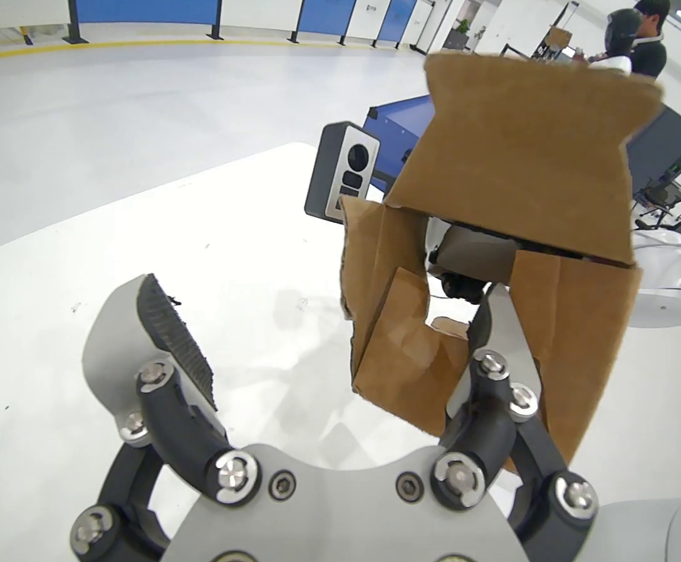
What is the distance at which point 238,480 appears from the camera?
0.195ft

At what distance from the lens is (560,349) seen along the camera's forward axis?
3.57 inches

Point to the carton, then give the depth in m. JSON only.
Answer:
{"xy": [517, 153], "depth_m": 0.076}

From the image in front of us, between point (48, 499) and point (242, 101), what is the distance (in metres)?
2.68

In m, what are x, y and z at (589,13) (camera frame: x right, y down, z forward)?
(4.011, -4.321, 4.260)

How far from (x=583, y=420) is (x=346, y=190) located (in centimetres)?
17.0

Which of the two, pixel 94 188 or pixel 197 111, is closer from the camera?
pixel 94 188

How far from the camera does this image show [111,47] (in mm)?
2196

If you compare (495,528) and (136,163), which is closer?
(495,528)

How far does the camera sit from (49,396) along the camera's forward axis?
10.54 inches

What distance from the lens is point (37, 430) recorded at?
24.9 centimetres

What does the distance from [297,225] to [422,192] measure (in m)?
0.47

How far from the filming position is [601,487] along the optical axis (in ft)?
4.10

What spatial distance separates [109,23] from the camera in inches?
91.30

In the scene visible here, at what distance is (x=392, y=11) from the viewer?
4.75 metres

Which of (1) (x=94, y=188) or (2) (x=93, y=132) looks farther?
(2) (x=93, y=132)

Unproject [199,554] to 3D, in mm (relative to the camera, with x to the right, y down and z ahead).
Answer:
(-25, 48, 50)

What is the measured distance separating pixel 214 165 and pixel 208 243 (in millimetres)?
1456
